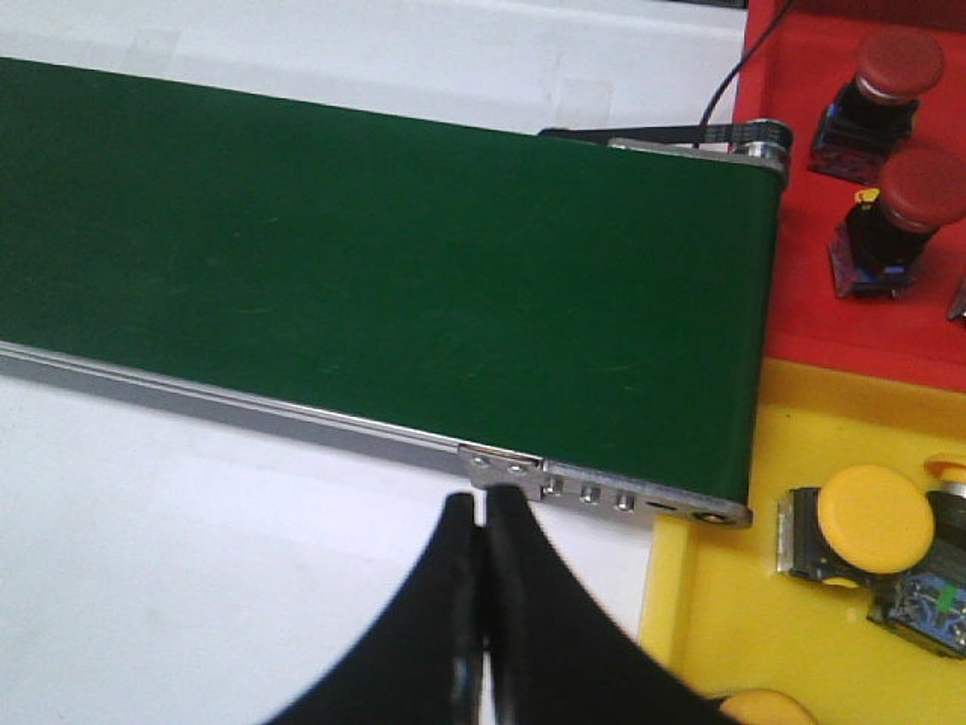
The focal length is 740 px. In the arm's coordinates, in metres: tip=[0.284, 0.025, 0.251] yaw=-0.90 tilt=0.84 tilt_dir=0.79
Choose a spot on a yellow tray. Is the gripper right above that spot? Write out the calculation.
Yellow tray: pixel (732, 626)
Where the gripper would land: (554, 644)
Gap right in the picture ≈ 0.073 m
Gap up in the picture ≈ 0.011 m
Picture right, in the arm's axes = (cos(yaw), sin(yaw)) = (cos(-0.90), sin(-0.90)) = (0.622, -0.783)
Picture up, in the arm's axes = (-sin(yaw), cos(yaw)) = (0.783, 0.622)
Move = gap right × picture right + gap up × picture up = 0.073 × (0.622, -0.783) + 0.011 × (0.783, 0.622) = (0.054, -0.050) m
Target = tip + move = (0.284, 0.025) + (0.054, -0.050) = (0.338, -0.025) m
Distance to move = √(0.054² + (-0.050)²) = 0.074 m
Lined up (within 0.02 m)? 0.074 ≥ 0.02, so no
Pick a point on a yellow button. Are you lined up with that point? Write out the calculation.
Yellow button: pixel (877, 524)
Where the gripper would land: (554, 644)
Gap right in the picture ≈ 0.114 m
Gap up in the picture ≈ 0.034 m
Picture right, in the arm's axes = (cos(yaw), sin(yaw)) = (cos(-0.90), sin(-0.90)) = (0.622, -0.783)
Picture up, in the arm's axes = (-sin(yaw), cos(yaw)) = (0.783, 0.622)
Move = gap right × picture right + gap up × picture up = 0.114 × (0.622, -0.783) + 0.034 × (0.783, 0.622) = (0.098, -0.068) m
Target = tip + move = (0.284, 0.025) + (0.098, -0.068) = (0.382, -0.043) m
Distance to move = √(0.098² + (-0.068)²) = 0.119 m
Lined up (within 0.02 m)? 0.119 ≥ 0.02, so no
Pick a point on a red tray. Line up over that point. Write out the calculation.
Red tray: pixel (903, 339)
Where the gripper would land: (554, 644)
Gap right in the picture ≈ 0.174 m
Gap up in the picture ≈ 0.137 m
Picture right, in the arm's axes = (cos(yaw), sin(yaw)) = (cos(-0.90), sin(-0.90)) = (0.622, -0.783)
Picture up, in the arm's axes = (-sin(yaw), cos(yaw)) = (0.783, 0.622)
Move = gap right × picture right + gap up × picture up = 0.174 × (0.622, -0.783) + 0.137 × (0.783, 0.622) = (0.215, -0.051) m
Target = tip + move = (0.284, 0.025) + (0.215, -0.051) = (0.499, -0.026) m
Distance to move = √(0.215² + (-0.051)²) = 0.221 m
Lined up before the move (within 0.02 m)? 0.221 ≥ 0.02, so no
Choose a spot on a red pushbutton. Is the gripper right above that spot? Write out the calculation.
Red pushbutton: pixel (924, 180)
Where the gripper would land: (554, 644)
Gap right in the picture ≈ 0.162 m
Gap up in the picture ≈ 0.169 m
Picture right, in the arm's axes = (cos(yaw), sin(yaw)) = (cos(-0.90), sin(-0.90)) = (0.622, -0.783)
Picture up, in the arm's axes = (-sin(yaw), cos(yaw)) = (0.783, 0.622)
Move = gap right × picture right + gap up × picture up = 0.162 × (0.622, -0.783) + 0.169 × (0.783, 0.622) = (0.233, -0.022) m
Target = tip + move = (0.284, 0.025) + (0.233, -0.022) = (0.517, 0.003) m
Distance to move = √(0.233² + (-0.022)²) = 0.234 m
Lined up (within 0.02 m)? 0.234 ≥ 0.02, so no
